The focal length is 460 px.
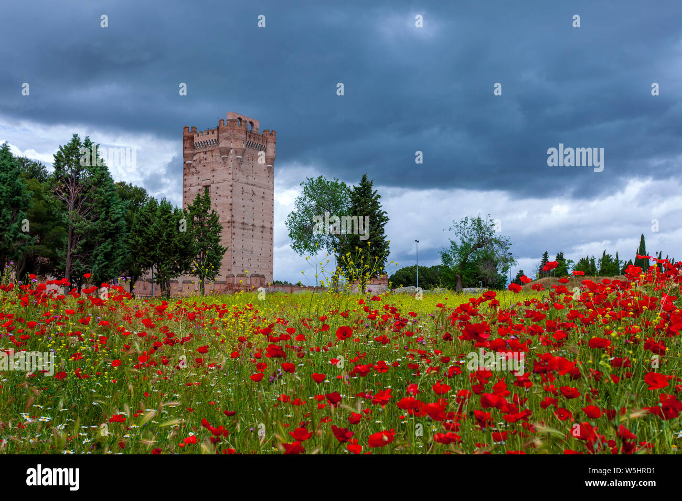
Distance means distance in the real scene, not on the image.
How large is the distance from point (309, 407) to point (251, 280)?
138ft

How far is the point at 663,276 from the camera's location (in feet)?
22.0

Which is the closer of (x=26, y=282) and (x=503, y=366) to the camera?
(x=503, y=366)

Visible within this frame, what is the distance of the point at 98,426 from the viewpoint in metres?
3.62

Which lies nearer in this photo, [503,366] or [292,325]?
[503,366]

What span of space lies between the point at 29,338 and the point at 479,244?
171 ft

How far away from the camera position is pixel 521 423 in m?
2.69

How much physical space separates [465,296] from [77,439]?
19067 millimetres

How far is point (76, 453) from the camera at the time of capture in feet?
10.3

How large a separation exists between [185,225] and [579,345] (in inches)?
1333

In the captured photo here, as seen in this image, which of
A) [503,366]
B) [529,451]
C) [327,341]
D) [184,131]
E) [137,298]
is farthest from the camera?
[184,131]

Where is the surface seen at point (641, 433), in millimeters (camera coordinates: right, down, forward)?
(1958, 1195, 3018)

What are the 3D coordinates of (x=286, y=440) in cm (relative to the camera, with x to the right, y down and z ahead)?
(-30, 104, 254)

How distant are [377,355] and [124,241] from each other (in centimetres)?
3690

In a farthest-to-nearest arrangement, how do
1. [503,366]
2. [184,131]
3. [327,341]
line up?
[184,131], [327,341], [503,366]

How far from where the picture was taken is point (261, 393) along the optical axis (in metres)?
3.90

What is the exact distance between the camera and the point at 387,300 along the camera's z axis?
1277 cm

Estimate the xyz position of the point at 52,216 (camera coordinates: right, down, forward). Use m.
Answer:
(-23.33, -2.78, 37.47)

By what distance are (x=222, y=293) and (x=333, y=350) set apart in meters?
26.5

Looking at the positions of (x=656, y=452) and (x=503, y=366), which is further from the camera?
(x=503, y=366)

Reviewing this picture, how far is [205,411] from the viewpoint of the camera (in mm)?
4105

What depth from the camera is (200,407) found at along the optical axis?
4.19 metres

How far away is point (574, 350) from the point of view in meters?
3.55
